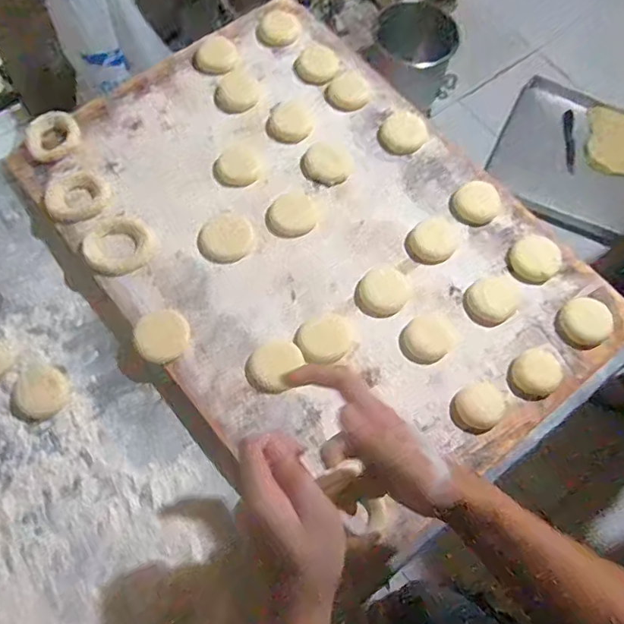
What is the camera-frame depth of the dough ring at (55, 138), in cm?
59.6
